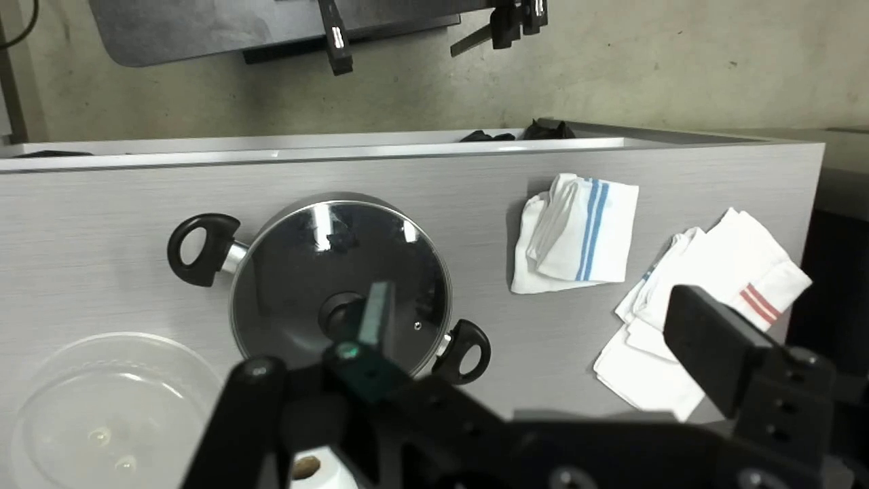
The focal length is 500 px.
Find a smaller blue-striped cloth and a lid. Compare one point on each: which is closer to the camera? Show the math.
Smaller blue-striped cloth: at (578, 252), depth ≈ 69.9 cm
Lid: at (345, 245), depth ≈ 56.1 cm
Compare the depths: 56.1 < 69.9
Closer: lid
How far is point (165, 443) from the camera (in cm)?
62.2
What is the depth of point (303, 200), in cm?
59.5
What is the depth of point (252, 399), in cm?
9.7
